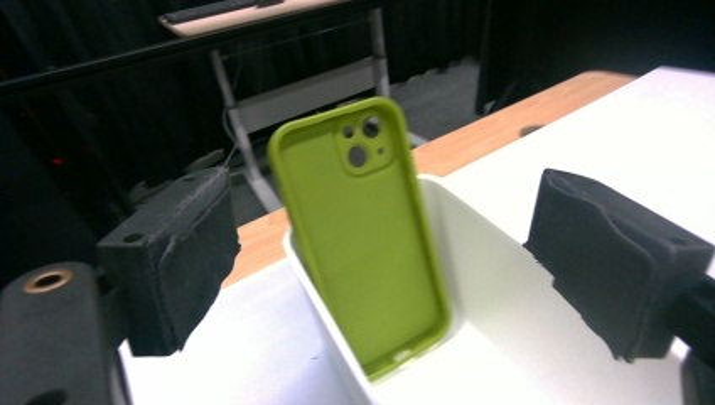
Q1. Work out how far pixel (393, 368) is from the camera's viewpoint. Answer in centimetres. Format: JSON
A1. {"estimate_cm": 22}

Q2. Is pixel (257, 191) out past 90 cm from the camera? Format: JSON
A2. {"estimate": true}

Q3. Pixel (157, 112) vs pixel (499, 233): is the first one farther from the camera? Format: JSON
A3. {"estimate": true}

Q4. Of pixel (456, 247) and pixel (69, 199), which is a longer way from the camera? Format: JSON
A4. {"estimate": "pixel (69, 199)"}

